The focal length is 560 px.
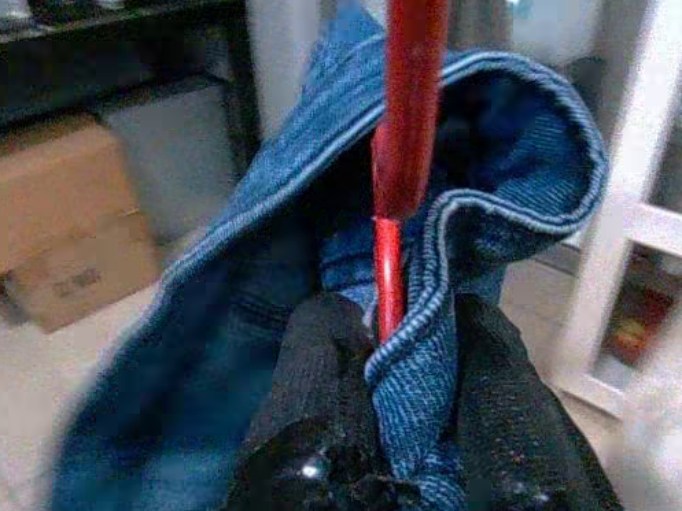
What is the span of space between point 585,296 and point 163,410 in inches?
35.76

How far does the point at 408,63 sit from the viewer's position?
2.29 inches

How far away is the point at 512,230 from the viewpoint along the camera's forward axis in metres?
0.08

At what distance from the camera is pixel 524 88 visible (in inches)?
3.17

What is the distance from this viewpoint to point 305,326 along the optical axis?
0.08 metres

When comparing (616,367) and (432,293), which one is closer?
(432,293)

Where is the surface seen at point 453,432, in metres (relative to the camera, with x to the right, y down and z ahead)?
(0.014, 0.022, 0.069)

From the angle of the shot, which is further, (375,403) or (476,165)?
(476,165)

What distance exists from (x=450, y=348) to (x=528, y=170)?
0.03 meters

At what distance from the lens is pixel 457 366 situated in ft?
0.23

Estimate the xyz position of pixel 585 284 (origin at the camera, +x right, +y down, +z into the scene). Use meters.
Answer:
(0.399, 0.047, 0.893)

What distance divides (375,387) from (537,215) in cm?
3.3

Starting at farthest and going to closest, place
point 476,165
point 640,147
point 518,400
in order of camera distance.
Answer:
point 640,147, point 476,165, point 518,400

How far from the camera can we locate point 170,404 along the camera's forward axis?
108 millimetres

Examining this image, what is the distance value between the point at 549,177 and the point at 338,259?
0.140ft

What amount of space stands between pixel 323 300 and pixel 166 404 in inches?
1.62

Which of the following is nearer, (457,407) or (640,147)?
(457,407)

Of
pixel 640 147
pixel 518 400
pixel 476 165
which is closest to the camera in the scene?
pixel 518 400

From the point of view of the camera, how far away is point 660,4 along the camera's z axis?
0.69 metres

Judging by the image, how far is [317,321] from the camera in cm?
8.0

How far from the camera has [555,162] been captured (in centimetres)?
8.3

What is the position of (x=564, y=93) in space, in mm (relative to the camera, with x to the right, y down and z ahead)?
(32, -23, 78)

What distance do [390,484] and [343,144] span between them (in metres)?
0.05
